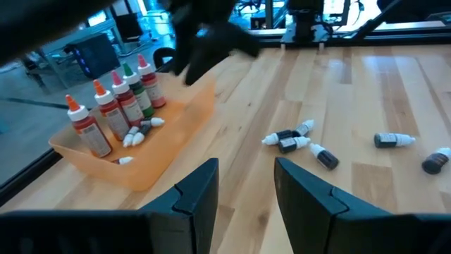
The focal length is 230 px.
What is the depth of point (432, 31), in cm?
57.2
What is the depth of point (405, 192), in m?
0.267
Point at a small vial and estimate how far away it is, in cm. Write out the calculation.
Location: (328, 159)
Edges: (309, 144), (335, 166)
Span in pixels = √((335 − 309)² + (166 − 144)²) = 34 px
Physical span ≈ 4.9 cm
Depth = focal length × physical span / span in pixels = 230 × 4.9 / 34 = 33.1 cm
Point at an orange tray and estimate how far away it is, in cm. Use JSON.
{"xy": [187, 111], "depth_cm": 38.4}
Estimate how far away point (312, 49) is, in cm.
64.4
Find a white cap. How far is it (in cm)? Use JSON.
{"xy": [77, 115], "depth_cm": 35.9}
